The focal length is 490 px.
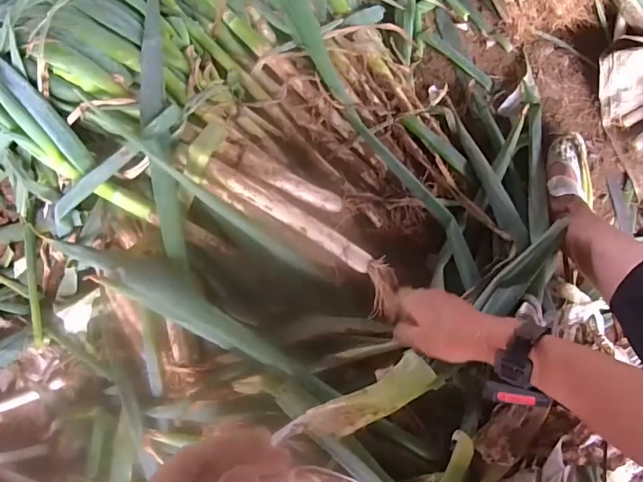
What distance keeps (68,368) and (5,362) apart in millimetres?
151

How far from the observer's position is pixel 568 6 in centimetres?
78.6

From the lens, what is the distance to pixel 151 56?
25.69 inches

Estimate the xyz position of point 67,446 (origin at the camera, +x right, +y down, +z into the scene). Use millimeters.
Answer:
(-412, 318, 664)

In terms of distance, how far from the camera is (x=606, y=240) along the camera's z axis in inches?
22.29

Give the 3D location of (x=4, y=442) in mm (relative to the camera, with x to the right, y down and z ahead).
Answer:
(-553, 329, 670)

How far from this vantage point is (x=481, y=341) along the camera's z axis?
41.6 centimetres

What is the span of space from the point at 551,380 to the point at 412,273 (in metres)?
0.284

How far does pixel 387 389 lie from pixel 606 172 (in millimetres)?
603

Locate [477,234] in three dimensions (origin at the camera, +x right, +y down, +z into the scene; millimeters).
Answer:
(215, -13, 658)

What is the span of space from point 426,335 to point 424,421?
5.29 inches

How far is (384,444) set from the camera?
1.687 feet

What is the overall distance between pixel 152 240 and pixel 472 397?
46.1 cm

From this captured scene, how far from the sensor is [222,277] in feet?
2.019

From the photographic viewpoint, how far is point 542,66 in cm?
84.2

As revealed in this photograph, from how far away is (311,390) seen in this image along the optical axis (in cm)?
52.5

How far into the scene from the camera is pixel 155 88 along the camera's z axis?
2.077ft
